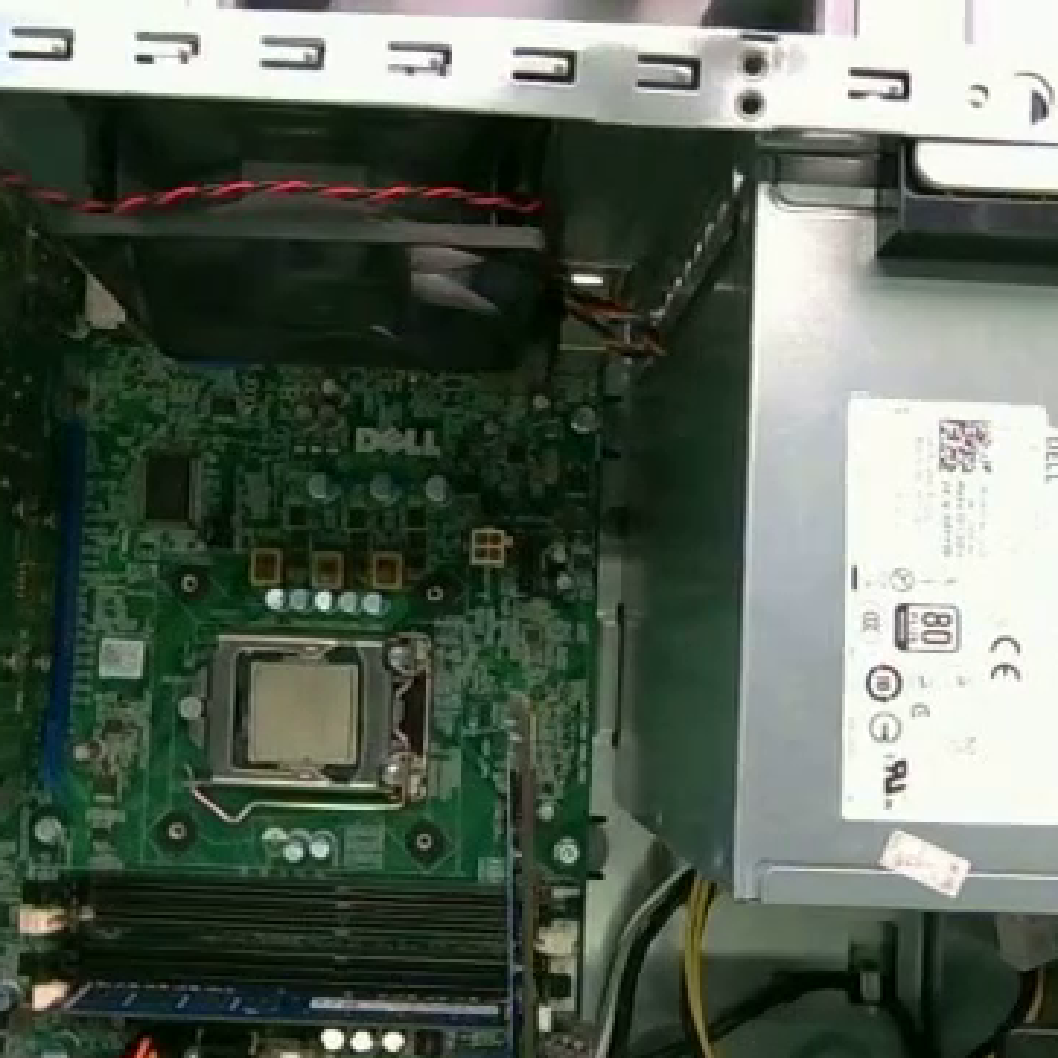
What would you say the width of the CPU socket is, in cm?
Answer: 4.4 centimeters
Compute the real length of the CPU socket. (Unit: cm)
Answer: 6.6 centimeters
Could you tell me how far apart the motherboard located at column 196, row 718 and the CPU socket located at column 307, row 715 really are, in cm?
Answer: 3.4 centimeters
